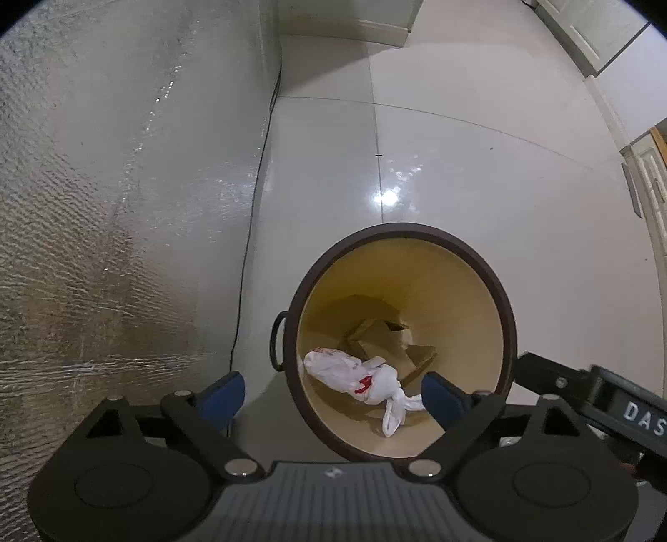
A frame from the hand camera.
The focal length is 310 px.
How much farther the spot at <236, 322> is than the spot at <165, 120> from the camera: 32 cm.
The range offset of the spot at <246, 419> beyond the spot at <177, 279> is 25 cm.
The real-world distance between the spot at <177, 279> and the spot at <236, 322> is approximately 25 cm.
